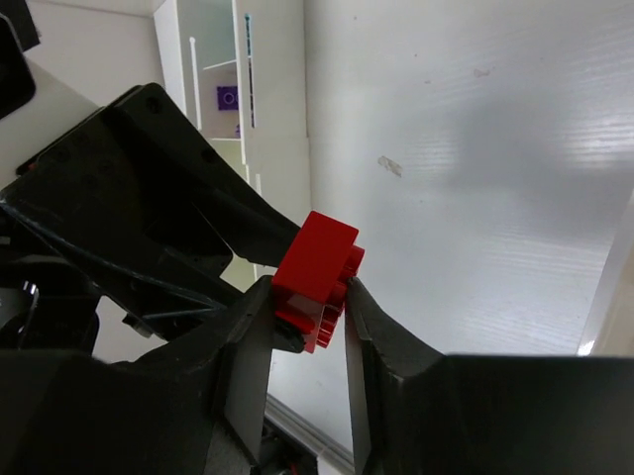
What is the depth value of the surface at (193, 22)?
466 millimeters.
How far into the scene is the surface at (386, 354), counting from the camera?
75 millimeters.
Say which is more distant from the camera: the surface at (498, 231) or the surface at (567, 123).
The surface at (498, 231).
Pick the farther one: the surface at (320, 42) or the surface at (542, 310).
The surface at (320, 42).
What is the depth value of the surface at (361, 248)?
142 millimeters.
